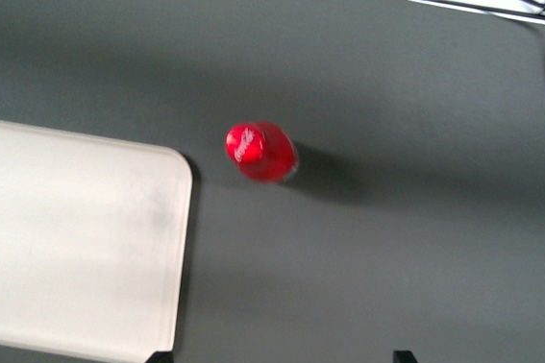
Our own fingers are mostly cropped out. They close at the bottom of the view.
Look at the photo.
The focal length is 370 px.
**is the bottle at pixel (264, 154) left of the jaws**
Yes

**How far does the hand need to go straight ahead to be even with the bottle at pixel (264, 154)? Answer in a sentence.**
Projected onto the approach axis, the distance from the fingertips to the bottle at pixel (264, 154) comes to 10.9 cm.

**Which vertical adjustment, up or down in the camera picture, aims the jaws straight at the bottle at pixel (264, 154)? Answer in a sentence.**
The gripper, to aim squarely at the bottle at pixel (264, 154), must move in the image up.

